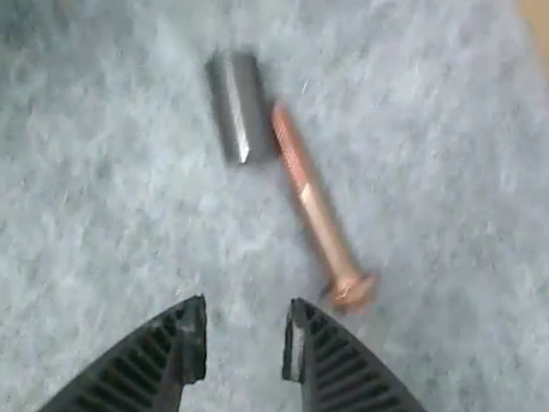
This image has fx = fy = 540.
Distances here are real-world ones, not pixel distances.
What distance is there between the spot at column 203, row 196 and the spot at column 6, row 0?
roughly 8.8 cm
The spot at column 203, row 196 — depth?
Maybe 18.6 cm.
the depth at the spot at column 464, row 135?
The spot at column 464, row 135 sits about 20.4 cm away.
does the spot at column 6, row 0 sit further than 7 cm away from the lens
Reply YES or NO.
YES
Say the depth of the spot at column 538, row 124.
Looks like 20.9 cm.
